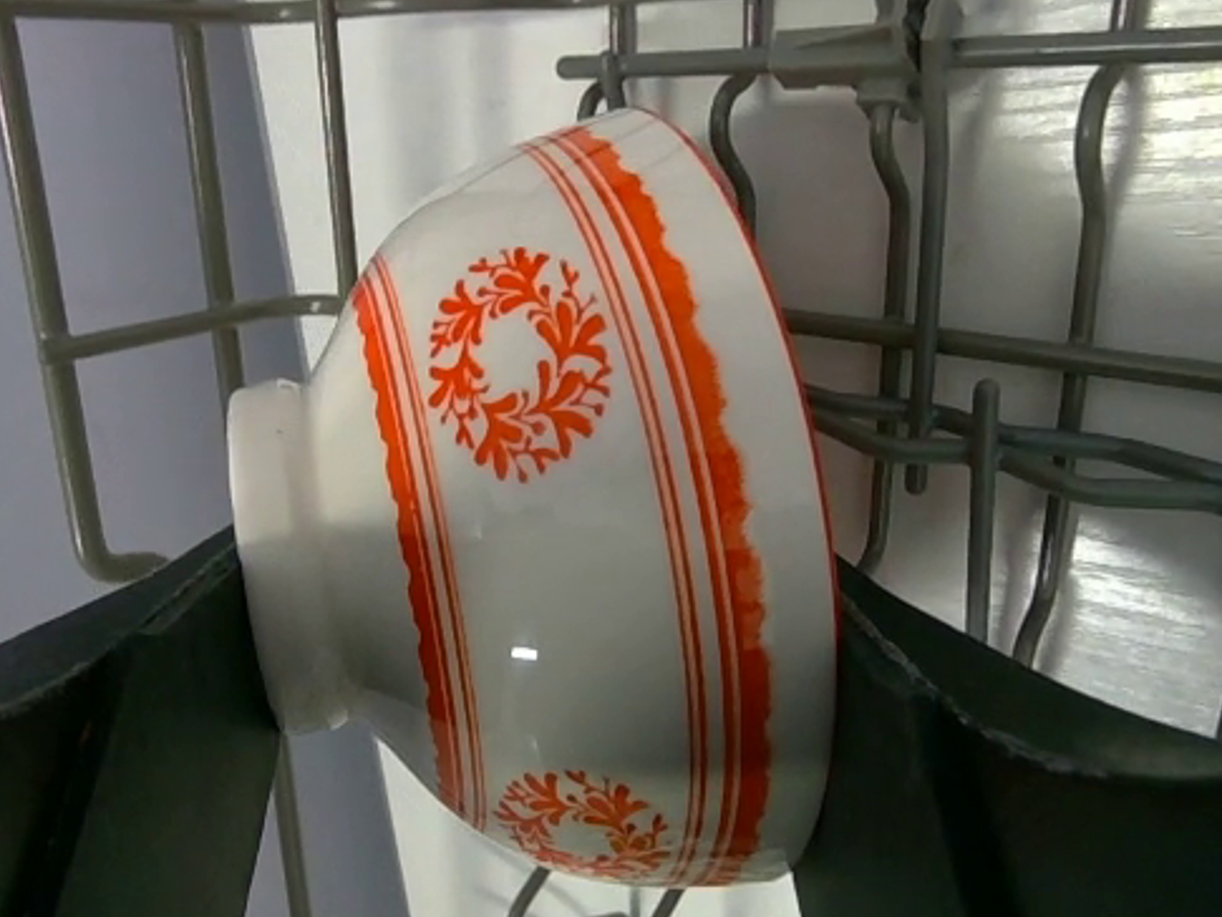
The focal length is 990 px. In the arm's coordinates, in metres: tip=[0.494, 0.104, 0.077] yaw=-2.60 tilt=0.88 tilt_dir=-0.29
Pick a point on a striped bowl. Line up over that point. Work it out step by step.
Striped bowl: pixel (532, 515)
Going straight down, the gripper lands at: (740, 442)
Gap right in the picture ~ 0.032 m, after correcting for the viewing angle (in raw pixels, the point is left of the landing spot)
Gap up in the picture ~ 0.022 m, after correcting for the viewing angle (in raw pixels, the point is below the landing spot)
Picture right, in the arm's axes = (cos(yaw), sin(yaw)) = (cos(-2.60), sin(-2.60)) = (-0.857, -0.516)
Picture up, in the arm's axes = (-sin(yaw), cos(yaw)) = (0.516, -0.857)
Move = gap right * picture right + gap up * picture up = 0.032 * (-0.857, -0.516) + 0.022 * (0.516, -0.857) = (-0.016, -0.035) m
Target = tip + move = (0.494, 0.104) + (-0.016, -0.035) = (0.478, 0.069) m
Distance to move = sqrt((-0.016)**2 + (-0.035)**2) = 0.038 m
Lined up before the move (within 0.02 m)? 0.038 >= 0.02, so no
